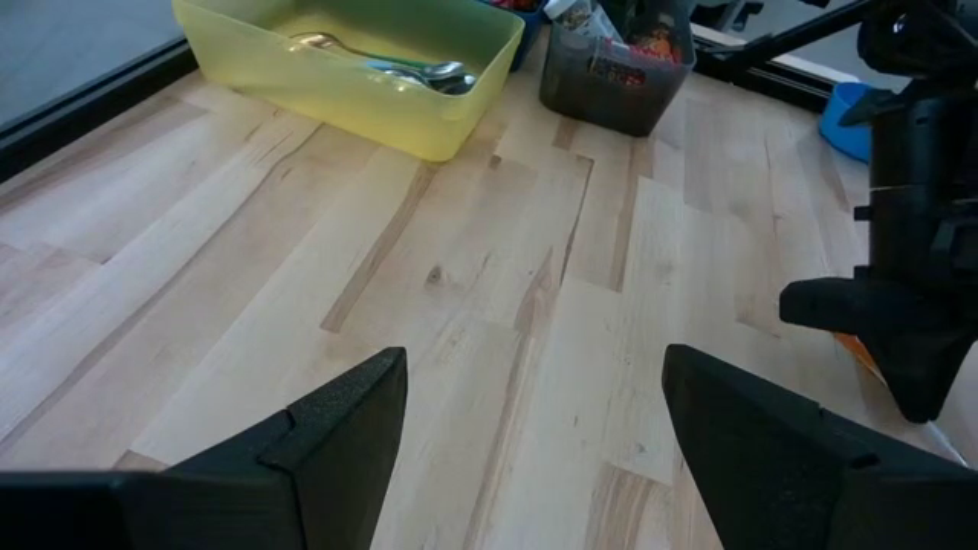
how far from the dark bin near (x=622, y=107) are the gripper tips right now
0.432 m
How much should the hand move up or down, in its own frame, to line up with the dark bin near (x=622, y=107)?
up 0.049 m
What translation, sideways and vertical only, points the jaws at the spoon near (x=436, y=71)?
left 0.066 m, up 0.082 m
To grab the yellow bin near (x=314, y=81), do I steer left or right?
left
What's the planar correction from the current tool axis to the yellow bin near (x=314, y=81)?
left 0.153 m, up 0.070 m
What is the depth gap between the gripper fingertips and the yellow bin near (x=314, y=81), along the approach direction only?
0.321 m
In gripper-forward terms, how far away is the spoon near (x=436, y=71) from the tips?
0.416 m
